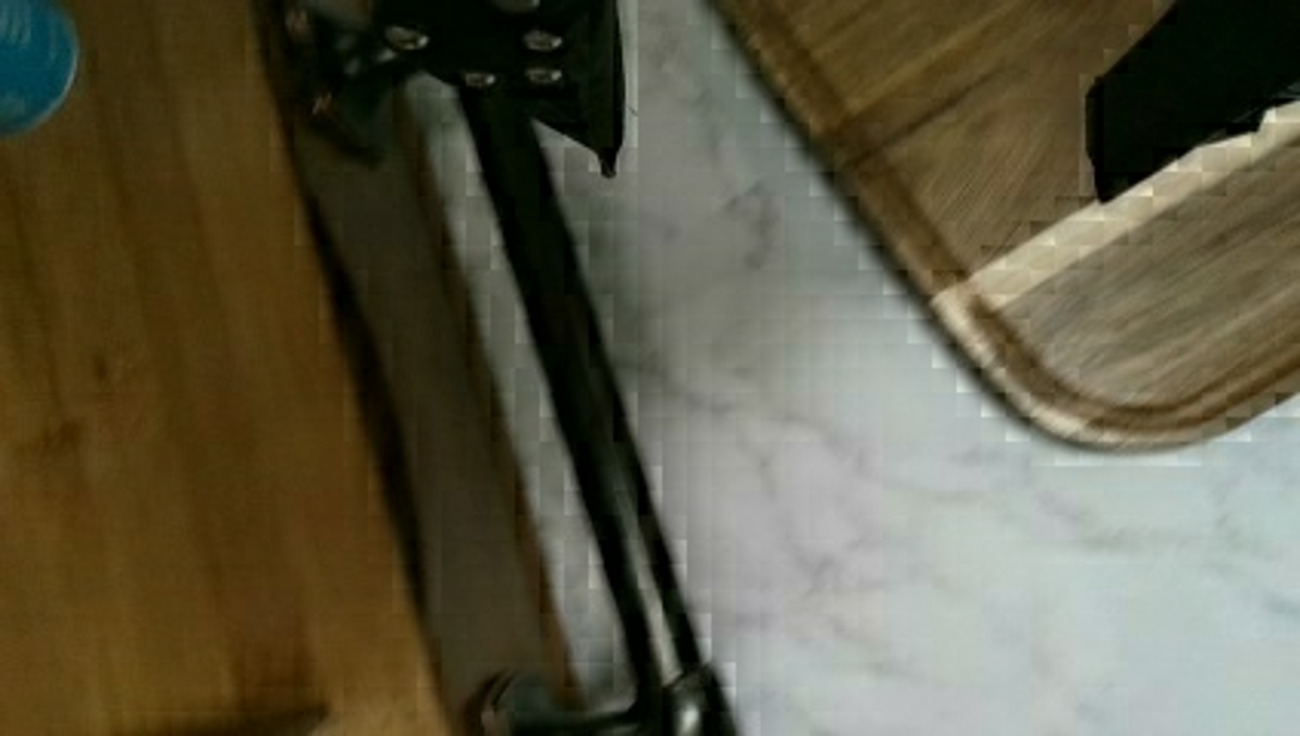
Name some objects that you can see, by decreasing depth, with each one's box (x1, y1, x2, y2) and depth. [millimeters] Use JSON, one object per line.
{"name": "wooden cutting board", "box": [717, 0, 1300, 448], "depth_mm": 322}
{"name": "wooden cutting board", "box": [0, 0, 555, 736], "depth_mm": 239}

